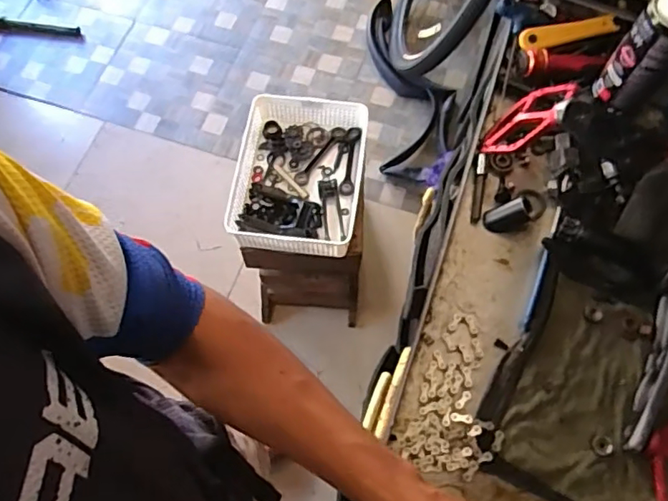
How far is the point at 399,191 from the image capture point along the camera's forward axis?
163.7 cm

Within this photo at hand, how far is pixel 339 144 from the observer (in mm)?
1222

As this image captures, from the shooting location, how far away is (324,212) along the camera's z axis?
1156 millimetres

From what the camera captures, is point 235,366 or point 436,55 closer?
point 235,366

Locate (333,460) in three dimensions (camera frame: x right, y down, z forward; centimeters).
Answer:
(-0.1, 15.1, 40.4)

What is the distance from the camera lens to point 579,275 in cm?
62.2

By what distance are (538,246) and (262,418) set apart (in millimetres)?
388

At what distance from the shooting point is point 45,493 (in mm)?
231

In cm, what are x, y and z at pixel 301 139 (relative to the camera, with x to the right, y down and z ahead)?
(-7.3, -24.3, 123.1)

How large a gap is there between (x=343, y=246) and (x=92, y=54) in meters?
1.27

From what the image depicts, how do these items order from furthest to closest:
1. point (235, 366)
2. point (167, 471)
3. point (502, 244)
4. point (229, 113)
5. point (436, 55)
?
point (229, 113), point (436, 55), point (502, 244), point (235, 366), point (167, 471)

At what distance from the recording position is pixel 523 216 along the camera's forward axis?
64.9 cm

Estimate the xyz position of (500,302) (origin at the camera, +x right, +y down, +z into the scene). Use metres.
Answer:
(0.183, 0.057, 0.622)

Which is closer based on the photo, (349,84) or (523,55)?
(523,55)

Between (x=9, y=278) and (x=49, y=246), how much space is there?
0.153ft

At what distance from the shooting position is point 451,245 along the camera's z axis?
647 mm

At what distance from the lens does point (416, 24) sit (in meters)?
1.90

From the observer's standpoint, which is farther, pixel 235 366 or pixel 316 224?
pixel 316 224

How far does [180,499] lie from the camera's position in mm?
378

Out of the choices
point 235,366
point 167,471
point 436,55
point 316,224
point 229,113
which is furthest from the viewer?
point 229,113

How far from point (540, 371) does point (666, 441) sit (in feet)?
0.41

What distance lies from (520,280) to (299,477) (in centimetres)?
88.9

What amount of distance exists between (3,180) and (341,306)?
1245 mm
